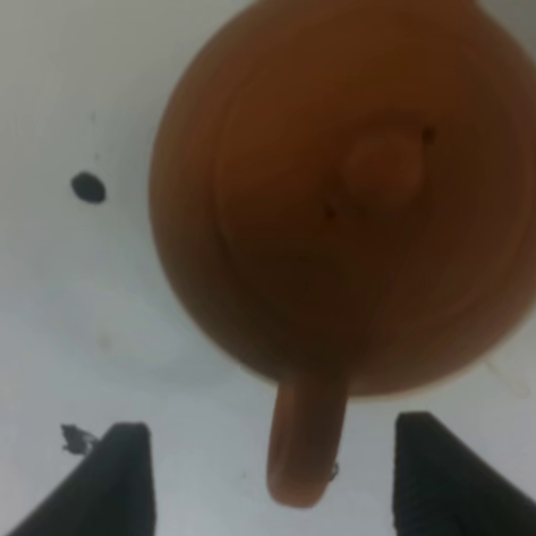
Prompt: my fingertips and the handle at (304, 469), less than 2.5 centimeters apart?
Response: no

